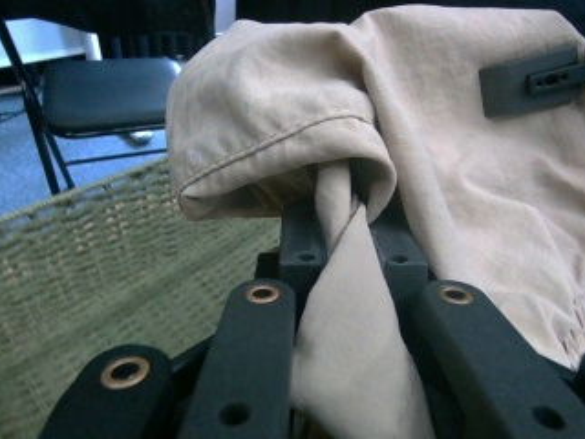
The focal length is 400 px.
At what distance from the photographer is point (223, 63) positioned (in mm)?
113

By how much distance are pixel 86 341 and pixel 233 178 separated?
30.4 centimetres

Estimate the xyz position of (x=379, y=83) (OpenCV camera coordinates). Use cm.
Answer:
(2.2, -3.4, 9.8)

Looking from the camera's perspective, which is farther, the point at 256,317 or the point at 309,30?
the point at 309,30

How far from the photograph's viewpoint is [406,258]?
0.085 m

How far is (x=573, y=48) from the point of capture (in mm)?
175

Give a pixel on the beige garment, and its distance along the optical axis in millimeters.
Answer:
(340,266), 81 millimeters

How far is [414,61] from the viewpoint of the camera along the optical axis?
171mm

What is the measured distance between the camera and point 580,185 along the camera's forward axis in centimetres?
18.5

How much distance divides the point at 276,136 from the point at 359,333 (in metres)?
0.048

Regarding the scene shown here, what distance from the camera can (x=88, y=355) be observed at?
1.055ft

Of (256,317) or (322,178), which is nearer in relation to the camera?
(256,317)

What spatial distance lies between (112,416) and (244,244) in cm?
38.3

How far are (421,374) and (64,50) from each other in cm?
197.6

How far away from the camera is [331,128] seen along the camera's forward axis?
9.1 cm

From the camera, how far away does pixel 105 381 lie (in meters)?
0.058

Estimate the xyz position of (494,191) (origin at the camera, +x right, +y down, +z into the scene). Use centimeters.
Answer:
(9.3, -1.3, 18.0)

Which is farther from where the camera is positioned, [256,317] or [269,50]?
[269,50]
